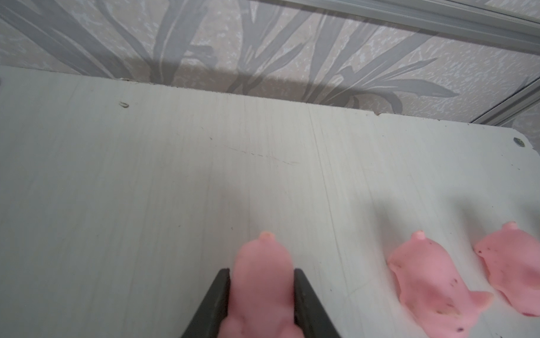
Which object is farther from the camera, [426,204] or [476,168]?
[476,168]

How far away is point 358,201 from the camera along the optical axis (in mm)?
144

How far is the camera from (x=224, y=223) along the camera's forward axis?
115 mm

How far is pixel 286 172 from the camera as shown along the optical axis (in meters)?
0.14

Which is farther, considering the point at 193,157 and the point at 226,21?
the point at 226,21

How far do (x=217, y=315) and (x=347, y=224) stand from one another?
95mm

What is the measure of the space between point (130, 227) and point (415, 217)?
18.6 cm

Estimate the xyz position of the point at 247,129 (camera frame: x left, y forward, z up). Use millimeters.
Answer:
(17, 150, 28)

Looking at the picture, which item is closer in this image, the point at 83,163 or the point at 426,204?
the point at 83,163

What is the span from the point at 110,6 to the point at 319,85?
0.33m

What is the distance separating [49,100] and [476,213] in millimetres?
318

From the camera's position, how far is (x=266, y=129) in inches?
6.08

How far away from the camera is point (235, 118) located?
152 millimetres

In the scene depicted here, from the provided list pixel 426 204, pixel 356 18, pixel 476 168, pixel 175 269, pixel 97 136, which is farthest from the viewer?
pixel 356 18

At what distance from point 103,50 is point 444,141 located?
0.44m

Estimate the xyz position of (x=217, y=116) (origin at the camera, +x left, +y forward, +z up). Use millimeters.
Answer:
(40, 149, 37)

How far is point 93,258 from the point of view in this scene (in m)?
0.09

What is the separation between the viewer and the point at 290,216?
12.7 cm

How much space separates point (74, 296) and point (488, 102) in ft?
2.55

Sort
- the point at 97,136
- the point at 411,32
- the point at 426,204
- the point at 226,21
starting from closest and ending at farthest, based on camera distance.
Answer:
the point at 97,136 < the point at 426,204 < the point at 226,21 < the point at 411,32

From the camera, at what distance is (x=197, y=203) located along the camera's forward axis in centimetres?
11.7

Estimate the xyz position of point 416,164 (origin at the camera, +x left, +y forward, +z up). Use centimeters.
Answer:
(-12.6, 17.5, 0.4)

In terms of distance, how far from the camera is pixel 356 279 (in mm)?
118
